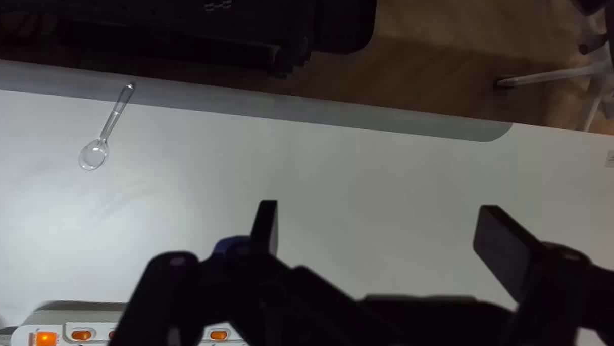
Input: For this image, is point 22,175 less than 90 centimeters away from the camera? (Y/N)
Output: Y
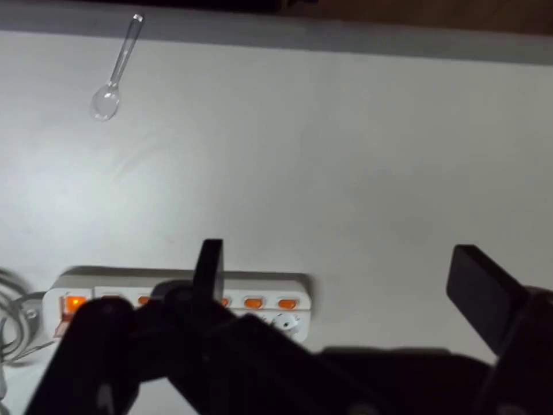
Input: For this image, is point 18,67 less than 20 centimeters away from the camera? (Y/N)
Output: N
